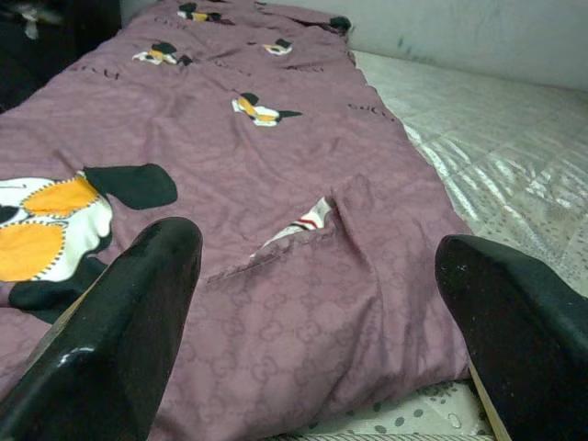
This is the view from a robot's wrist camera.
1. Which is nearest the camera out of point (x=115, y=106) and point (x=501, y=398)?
point (x=501, y=398)
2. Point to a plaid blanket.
plaid blanket not visible
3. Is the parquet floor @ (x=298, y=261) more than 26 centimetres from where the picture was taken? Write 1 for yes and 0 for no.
can't see any parquet floor
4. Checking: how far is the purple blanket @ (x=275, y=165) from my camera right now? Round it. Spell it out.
fifty centimetres
